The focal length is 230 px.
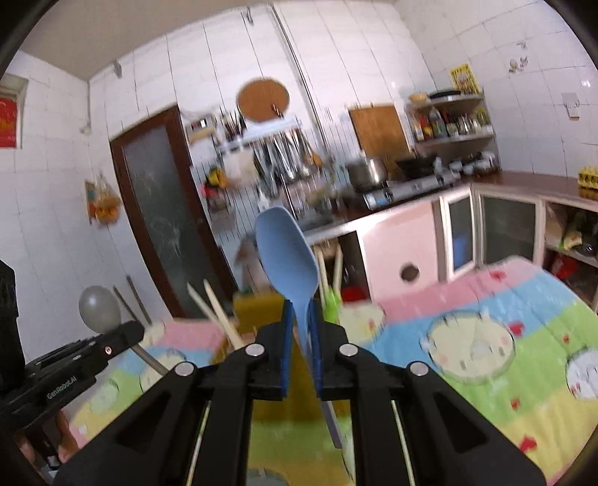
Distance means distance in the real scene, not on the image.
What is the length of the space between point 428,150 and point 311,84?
1.10m

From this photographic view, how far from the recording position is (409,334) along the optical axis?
0.32 m

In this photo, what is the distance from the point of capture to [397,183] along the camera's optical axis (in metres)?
1.26

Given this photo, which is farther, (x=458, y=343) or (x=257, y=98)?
(x=257, y=98)

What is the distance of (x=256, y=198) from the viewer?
1542 millimetres

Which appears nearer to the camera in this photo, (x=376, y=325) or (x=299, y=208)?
(x=376, y=325)

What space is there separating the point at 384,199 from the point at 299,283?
45.29 inches

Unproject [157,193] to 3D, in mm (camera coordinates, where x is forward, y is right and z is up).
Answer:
(1429, -1043, 381)

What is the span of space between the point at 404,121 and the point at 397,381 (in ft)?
6.71

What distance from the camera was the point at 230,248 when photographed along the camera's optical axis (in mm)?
1599

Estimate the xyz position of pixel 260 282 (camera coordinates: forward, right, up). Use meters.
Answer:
(1.176, -0.205, -0.190)

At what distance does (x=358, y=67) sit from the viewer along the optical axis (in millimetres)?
1416

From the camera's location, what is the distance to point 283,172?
57.02 inches

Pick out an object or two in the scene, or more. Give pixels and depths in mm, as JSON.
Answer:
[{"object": "blue spoon", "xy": [287, 254], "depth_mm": 140}]

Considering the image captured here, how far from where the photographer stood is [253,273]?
111.2cm

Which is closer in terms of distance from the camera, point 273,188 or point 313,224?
point 313,224

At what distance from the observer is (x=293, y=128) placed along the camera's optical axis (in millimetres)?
1431

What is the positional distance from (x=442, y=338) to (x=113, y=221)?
2.05m
